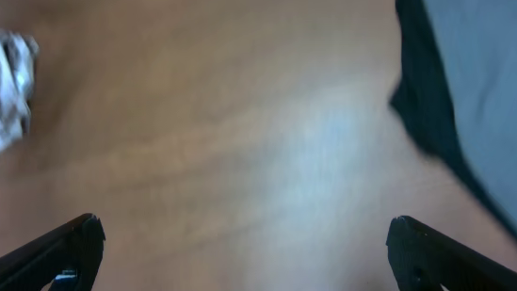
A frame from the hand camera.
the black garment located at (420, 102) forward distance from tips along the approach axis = 32.2 cm
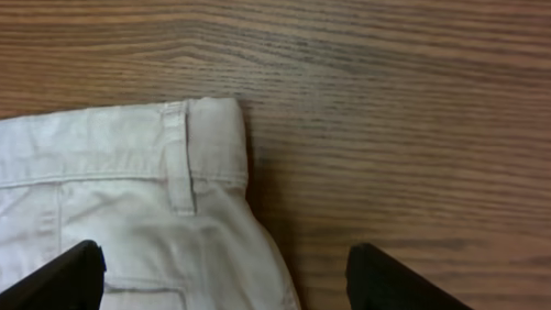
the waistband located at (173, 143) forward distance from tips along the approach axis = 9.5 cm
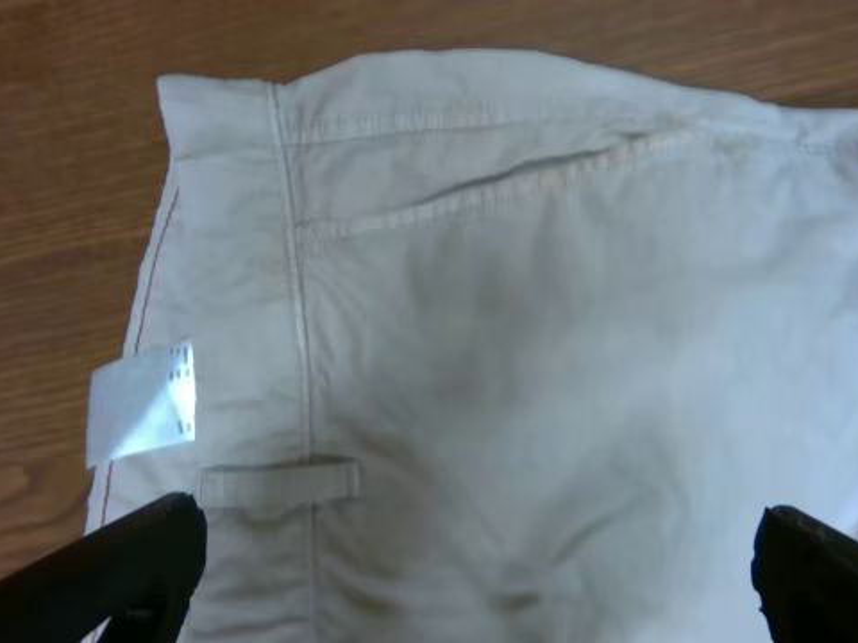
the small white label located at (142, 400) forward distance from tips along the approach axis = 10.2 cm
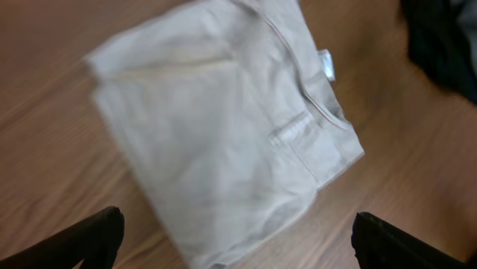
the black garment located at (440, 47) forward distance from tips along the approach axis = 30.0 cm
